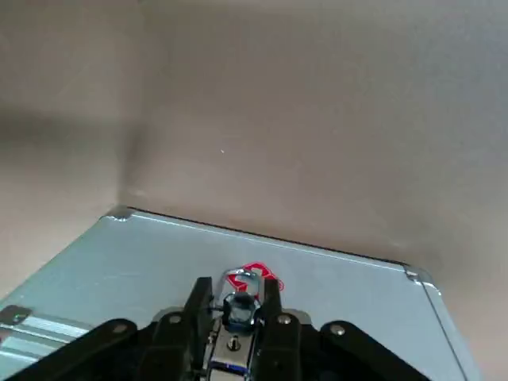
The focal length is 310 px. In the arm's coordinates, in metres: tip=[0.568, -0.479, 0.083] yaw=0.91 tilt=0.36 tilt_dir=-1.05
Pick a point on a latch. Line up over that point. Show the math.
Latch: pixel (239, 307)
Spot straight below the gripper: (239, 294)
Error right in the picture ≈ 0.004 m
Error up in the picture ≈ 0.012 m, ignoring height (the point only appears below the landing spot because of the viewpoint)
Picture right, in the arm's axes = (cos(yaw), sin(yaw)) = (cos(0.91), sin(0.91)) = (0.614, 0.790)
Picture up, in the arm's axes = (-sin(yaw), cos(yaw)) = (-0.790, 0.614)
Move = error right × picture right + error up × picture up = 0.004 × (0.614, 0.790) + 0.012 × (-0.790, 0.614) = (-0.007, 0.011) m
New position = tip + move = (0.568, -0.479) + (-0.007, 0.011) = (0.561, -0.468) m
Length of the move = √((-0.007)² + 0.011²) = 0.013 m
Lined up before the move (within 0.02 m)? 0.013 < 0.02, so yes
